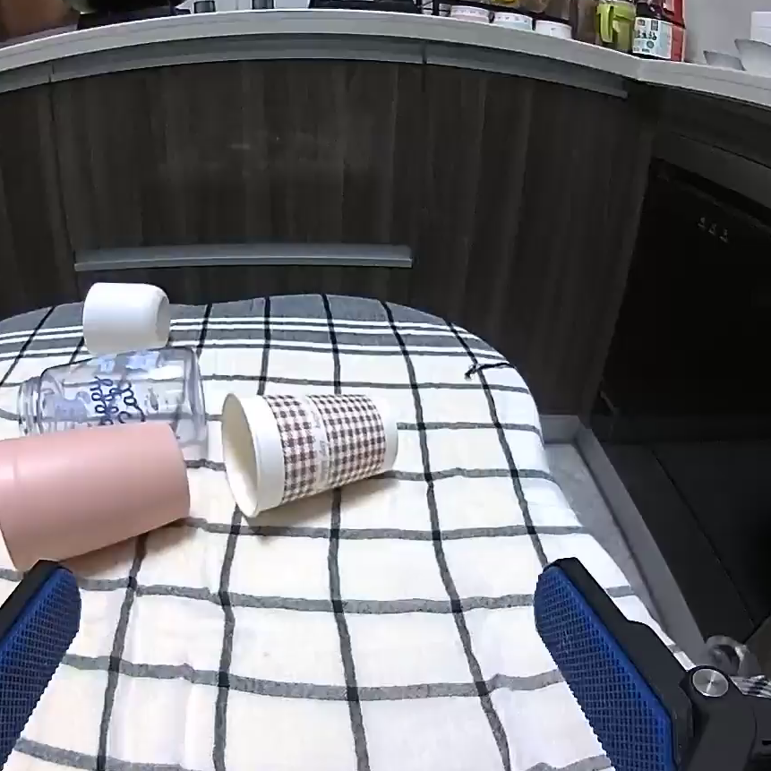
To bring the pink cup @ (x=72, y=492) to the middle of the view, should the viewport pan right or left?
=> left
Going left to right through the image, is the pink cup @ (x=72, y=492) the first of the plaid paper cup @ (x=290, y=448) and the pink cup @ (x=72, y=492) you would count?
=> yes
